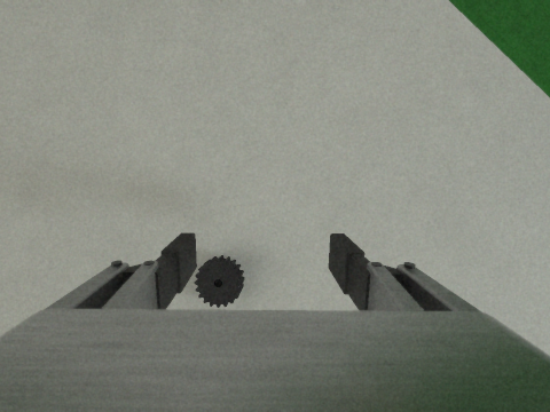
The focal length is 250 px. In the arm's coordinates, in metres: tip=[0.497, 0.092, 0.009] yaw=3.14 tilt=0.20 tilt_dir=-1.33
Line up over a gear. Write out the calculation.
Gear: pixel (214, 286)
Spot straight below the gripper: (266, 239)
Error right in the image ~ -0.044 m
Error up in the image ~ -0.040 m
Image right, in the arm's axes = (cos(yaw), sin(yaw)) = (cos(3.14), sin(3.14)) = (-1.000, 0.002)
Image up, in the arm's axes = (-sin(yaw), cos(yaw)) = (-0.002, -1.000)
Move = error right * image right + error up * image up = -0.044 * (-1.000, 0.002) + (-0.040) * (-0.002, -1.000) = (0.044, 0.040) m
Goal = tip + move = (0.497, 0.092) + (0.044, 0.040) = (0.541, 0.132) m
Distance to move = sqrt(0.044**2 + 0.040**2) = 0.059 m
Lined up before the move (within 0.02 m)? 0.059 >= 0.02, so no
